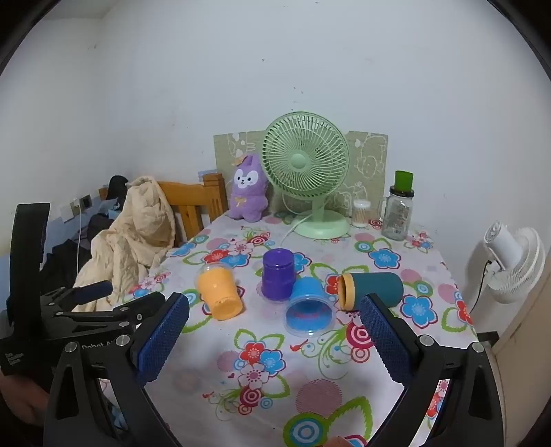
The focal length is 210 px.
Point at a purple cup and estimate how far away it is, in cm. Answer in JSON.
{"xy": [278, 261], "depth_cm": 33.9}
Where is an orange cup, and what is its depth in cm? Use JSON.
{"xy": [215, 283], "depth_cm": 32.9}
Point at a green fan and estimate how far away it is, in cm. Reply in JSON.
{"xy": [305, 152], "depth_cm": 43.4}
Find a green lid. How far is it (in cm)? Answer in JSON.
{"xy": [402, 177], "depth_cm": 45.9}
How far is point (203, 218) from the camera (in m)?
0.870
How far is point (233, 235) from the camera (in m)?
0.604
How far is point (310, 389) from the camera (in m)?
0.214
